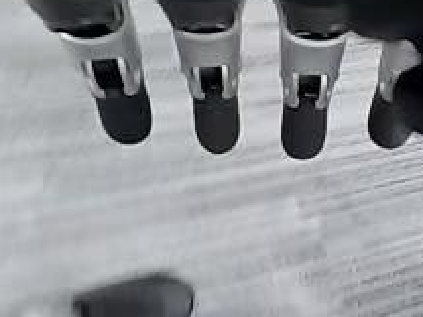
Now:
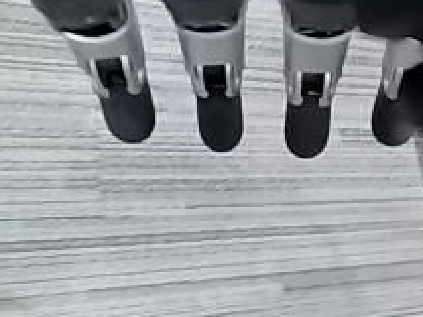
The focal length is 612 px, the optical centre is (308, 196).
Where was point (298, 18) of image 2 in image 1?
on the gripper
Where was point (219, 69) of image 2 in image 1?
on the gripper
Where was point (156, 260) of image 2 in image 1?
out of view
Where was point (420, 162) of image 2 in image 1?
out of view
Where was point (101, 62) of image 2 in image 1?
on the gripper
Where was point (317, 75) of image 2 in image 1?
on the gripper
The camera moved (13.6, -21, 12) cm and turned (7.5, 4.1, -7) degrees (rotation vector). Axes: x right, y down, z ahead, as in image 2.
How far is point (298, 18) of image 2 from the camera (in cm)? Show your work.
Same point in image 1: it moves with the camera, so can't triangulate
Depth by eye ≈ 10.7 cm
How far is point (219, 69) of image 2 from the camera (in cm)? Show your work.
Same point in image 1: it moves with the camera, so can't triangulate
Depth by eye ≈ 14.3 cm
